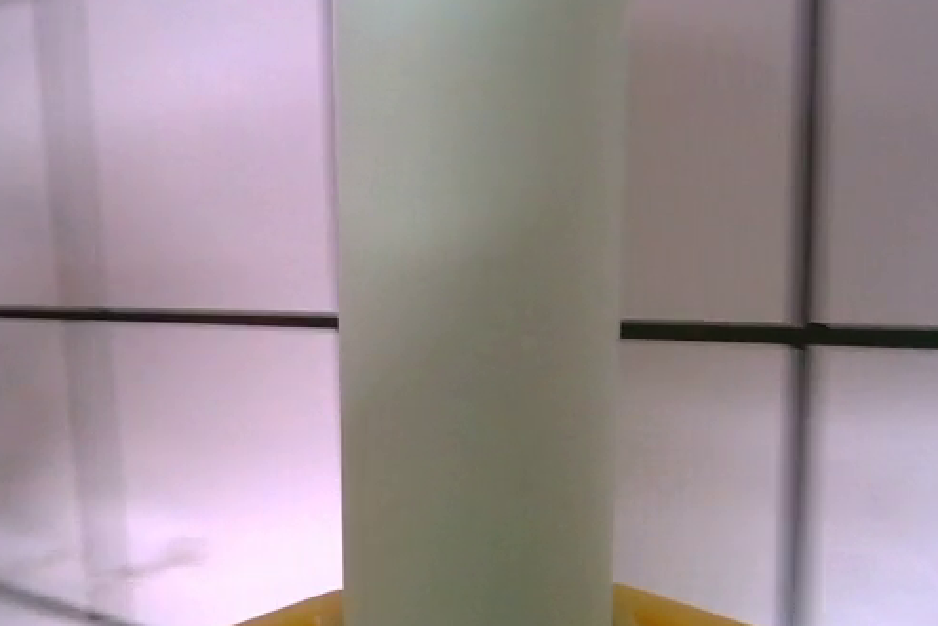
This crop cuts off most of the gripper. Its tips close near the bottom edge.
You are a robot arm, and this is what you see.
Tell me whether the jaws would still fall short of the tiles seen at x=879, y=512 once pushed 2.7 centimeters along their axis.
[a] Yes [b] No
[a] Yes
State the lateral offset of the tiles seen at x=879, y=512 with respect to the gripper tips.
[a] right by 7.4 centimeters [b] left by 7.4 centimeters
[a] right by 7.4 centimeters
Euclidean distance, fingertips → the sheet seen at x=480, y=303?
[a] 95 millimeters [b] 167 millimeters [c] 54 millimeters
[c] 54 millimeters
